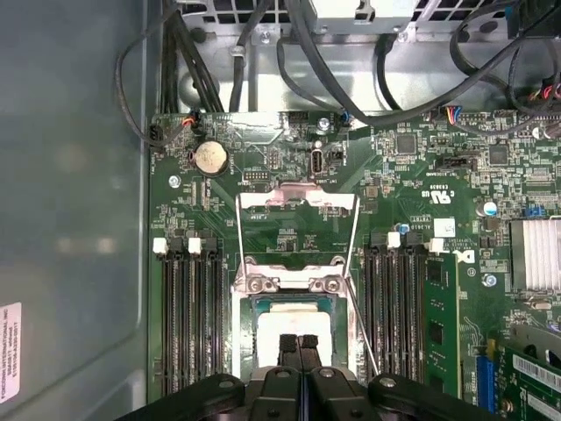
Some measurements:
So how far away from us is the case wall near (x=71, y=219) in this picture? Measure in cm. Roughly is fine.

14 centimeters

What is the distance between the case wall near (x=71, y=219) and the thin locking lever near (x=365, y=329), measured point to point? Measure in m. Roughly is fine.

0.17 meters

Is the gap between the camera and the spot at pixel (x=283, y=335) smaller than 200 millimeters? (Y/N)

Y

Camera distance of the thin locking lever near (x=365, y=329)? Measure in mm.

210 millimeters

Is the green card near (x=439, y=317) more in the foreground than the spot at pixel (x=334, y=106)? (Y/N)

Y

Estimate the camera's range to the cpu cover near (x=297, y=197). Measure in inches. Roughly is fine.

9 inches

